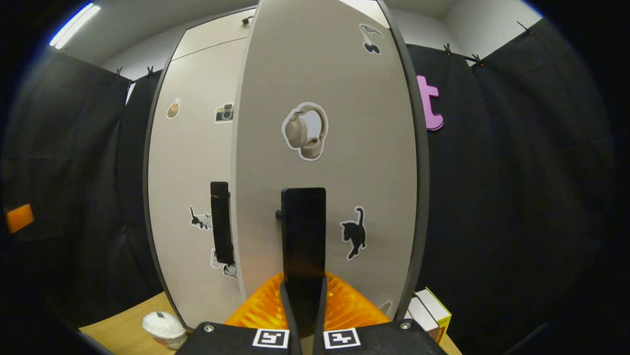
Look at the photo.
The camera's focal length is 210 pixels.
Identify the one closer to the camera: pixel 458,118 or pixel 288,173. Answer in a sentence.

Between pixel 458,118 and pixel 288,173, the one closer to the camera is pixel 288,173.

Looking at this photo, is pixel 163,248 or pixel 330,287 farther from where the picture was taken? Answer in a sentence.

Seen from the camera, of pixel 163,248 and pixel 330,287 the further one is pixel 163,248.

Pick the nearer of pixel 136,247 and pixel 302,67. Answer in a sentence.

Of the two, pixel 136,247 and pixel 302,67, the one nearest the camera is pixel 302,67.

